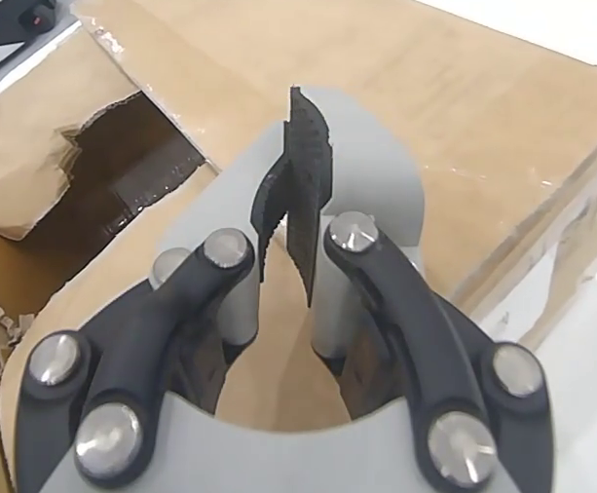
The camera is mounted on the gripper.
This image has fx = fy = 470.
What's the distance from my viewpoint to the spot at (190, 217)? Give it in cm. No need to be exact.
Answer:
10cm
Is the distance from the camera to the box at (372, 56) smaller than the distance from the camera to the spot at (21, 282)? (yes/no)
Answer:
yes
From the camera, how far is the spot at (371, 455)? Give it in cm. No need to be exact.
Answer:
7cm
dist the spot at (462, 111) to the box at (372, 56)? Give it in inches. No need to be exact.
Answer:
2in
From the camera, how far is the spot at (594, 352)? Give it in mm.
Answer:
261mm
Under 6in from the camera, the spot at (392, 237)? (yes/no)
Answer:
yes
